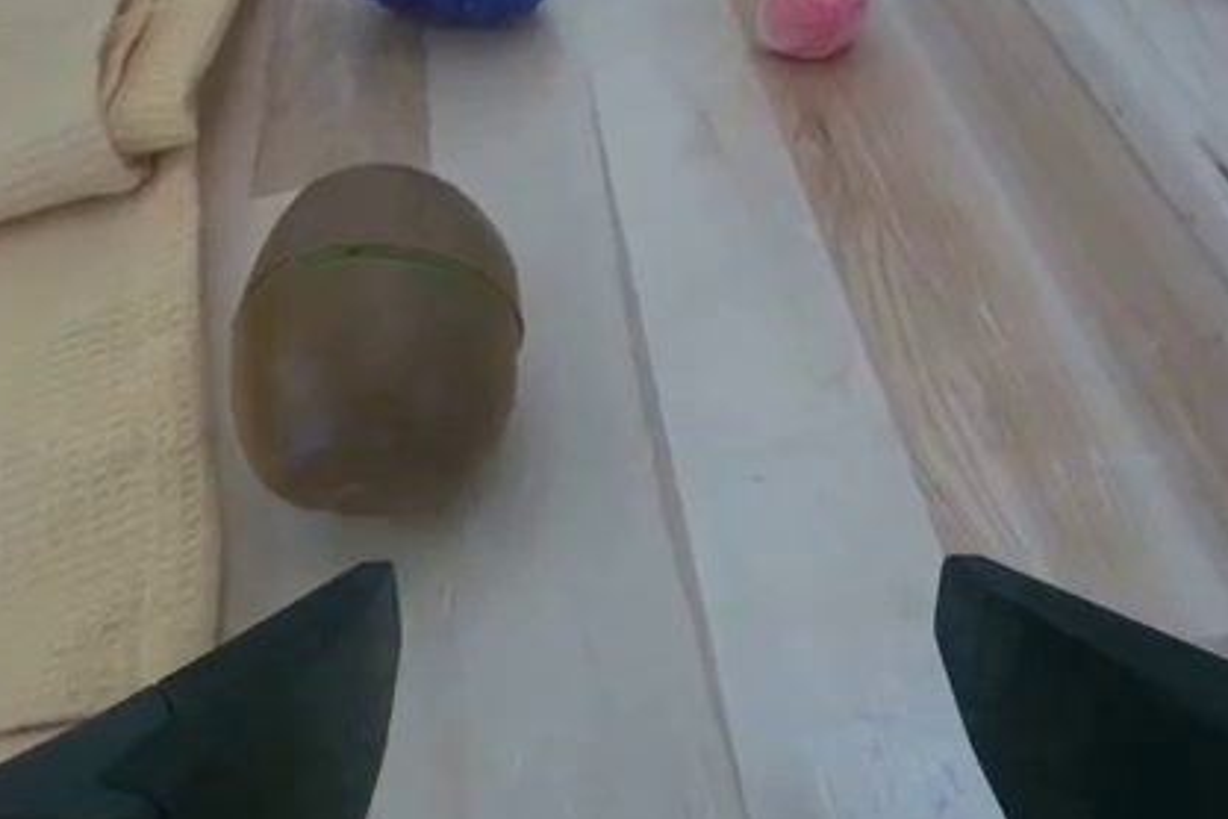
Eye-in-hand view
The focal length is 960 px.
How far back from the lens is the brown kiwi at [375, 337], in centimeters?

The distance from the camera to the brown kiwi at [375, 337] is 15.4 centimeters.

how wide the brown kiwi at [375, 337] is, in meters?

The brown kiwi at [375, 337] measures 0.048 meters across.

